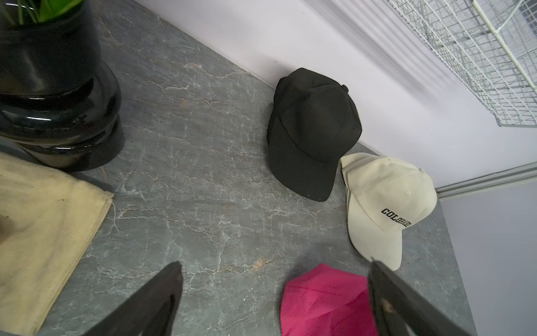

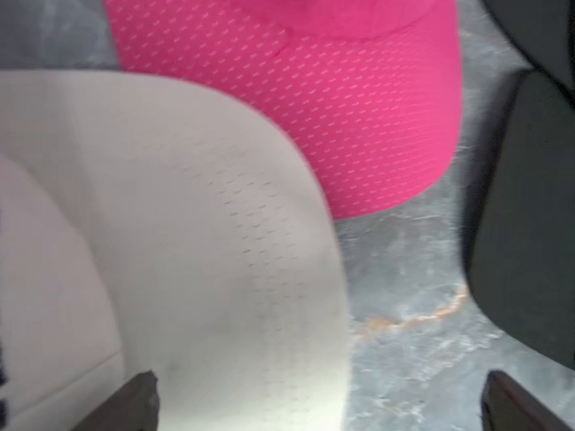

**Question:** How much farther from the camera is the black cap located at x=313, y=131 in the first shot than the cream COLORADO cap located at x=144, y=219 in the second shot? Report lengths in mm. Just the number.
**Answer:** 233

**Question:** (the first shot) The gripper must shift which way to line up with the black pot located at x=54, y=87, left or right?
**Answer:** left

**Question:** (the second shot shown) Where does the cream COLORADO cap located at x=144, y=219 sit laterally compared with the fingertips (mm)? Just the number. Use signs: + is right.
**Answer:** -55

